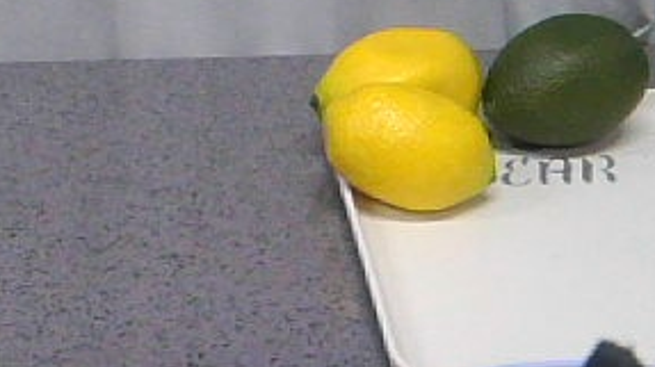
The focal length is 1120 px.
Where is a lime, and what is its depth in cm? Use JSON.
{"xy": [571, 76], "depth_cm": 55.0}
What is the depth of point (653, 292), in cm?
46.7
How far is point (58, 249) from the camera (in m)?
0.51
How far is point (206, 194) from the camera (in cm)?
55.2
